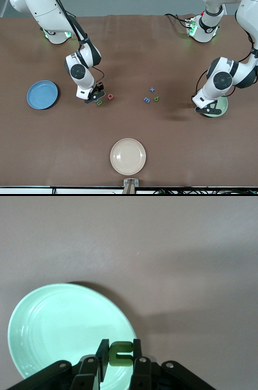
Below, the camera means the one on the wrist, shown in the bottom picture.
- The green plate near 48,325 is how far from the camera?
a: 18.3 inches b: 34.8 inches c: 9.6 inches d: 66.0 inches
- c: 9.6 inches
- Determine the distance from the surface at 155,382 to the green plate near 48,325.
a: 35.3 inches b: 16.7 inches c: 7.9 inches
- c: 7.9 inches
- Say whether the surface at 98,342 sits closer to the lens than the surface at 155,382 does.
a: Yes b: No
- b: No
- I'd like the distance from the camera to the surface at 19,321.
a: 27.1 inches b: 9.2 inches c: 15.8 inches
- b: 9.2 inches
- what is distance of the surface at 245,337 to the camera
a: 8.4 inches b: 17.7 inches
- a: 8.4 inches
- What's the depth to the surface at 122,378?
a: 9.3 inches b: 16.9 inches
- a: 9.3 inches
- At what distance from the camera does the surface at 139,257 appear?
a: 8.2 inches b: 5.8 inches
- a: 8.2 inches
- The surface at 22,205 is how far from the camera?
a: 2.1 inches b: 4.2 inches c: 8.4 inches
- c: 8.4 inches
